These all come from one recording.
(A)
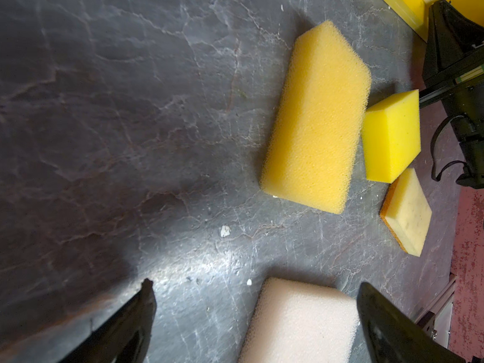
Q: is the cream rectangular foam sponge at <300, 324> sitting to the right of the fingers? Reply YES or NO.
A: YES
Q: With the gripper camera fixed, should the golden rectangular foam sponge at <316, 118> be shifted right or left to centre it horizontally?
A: left
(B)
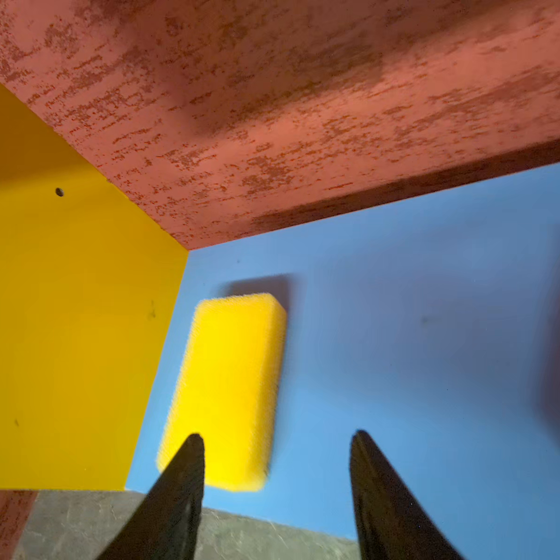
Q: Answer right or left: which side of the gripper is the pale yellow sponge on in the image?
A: left
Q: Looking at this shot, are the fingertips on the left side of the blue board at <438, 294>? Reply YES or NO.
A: YES
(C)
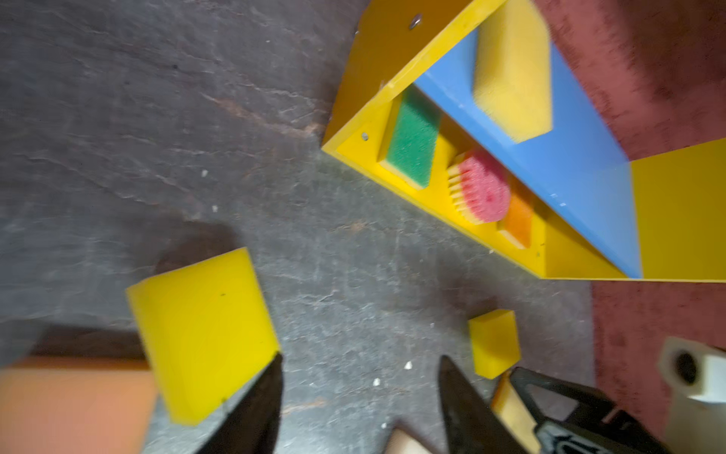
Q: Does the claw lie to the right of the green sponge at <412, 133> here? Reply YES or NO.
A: NO
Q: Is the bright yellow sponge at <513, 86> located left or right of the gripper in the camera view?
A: right
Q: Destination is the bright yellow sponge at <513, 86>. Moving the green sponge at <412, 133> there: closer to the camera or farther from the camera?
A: closer
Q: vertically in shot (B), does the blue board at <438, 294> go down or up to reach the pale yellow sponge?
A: down
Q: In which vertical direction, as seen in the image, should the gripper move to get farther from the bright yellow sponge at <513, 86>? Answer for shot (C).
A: down
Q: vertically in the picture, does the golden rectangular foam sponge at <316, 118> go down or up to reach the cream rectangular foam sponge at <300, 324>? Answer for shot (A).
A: down
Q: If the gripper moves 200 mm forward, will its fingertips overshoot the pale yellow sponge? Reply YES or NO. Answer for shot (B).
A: YES
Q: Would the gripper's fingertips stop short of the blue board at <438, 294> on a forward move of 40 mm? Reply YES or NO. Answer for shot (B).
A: YES
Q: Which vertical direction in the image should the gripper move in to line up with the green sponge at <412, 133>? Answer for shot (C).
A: up
